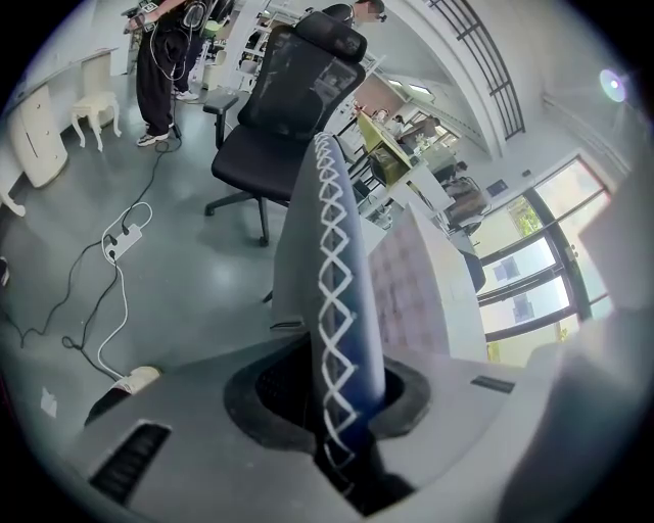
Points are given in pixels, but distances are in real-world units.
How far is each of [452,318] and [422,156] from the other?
1636mm

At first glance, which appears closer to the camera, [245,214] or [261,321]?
[261,321]

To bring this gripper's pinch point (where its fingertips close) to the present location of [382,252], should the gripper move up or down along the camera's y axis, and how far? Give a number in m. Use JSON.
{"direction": "up", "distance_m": 0.081}

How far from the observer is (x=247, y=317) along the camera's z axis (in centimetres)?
71.5

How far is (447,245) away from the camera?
1.685 feet

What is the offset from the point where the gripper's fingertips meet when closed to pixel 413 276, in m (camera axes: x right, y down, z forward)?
(0.208, -0.017, 0.241)

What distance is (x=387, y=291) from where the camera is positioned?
41.0 cm

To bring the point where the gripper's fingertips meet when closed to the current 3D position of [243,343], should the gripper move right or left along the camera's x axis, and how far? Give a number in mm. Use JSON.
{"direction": "left", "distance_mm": 412}

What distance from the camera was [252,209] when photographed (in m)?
0.960

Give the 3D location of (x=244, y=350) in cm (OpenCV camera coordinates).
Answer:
(-39.6, 43.6, 64.0)

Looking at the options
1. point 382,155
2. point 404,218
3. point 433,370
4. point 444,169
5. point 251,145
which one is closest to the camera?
point 433,370

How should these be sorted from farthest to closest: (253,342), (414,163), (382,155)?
1. (382,155)
2. (414,163)
3. (253,342)

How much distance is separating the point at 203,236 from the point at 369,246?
904 millimetres

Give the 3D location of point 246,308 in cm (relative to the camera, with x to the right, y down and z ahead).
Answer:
(-40.9, 24.5, 72.8)

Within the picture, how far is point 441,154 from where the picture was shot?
9.887 ft

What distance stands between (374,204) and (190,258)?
101.0 centimetres

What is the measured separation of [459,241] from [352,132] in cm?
356.4

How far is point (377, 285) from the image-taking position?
44.7cm

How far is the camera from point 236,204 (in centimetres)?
90.5

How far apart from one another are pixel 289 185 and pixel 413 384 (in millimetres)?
719

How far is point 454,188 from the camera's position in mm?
2634

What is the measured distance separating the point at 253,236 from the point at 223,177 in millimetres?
462

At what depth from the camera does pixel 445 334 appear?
25.2 cm

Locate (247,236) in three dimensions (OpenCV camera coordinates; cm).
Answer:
(-47.8, -15.5, 87.7)

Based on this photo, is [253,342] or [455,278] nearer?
[455,278]

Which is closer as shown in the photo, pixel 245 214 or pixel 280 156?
pixel 280 156

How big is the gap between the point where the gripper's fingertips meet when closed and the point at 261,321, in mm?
767
